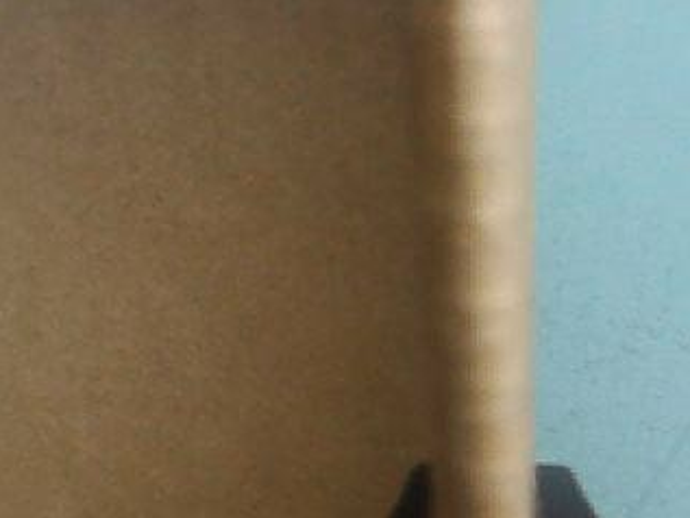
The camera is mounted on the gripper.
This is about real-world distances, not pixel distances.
The estimated distance from pixel (686, 471) to pixel (641, 360) is 42 mm.
Looking through the camera, pixel (680, 445) is about 368 mm away.
The 3D distance between pixel (680, 445) and pixel (610, 366) comes to 36 mm.
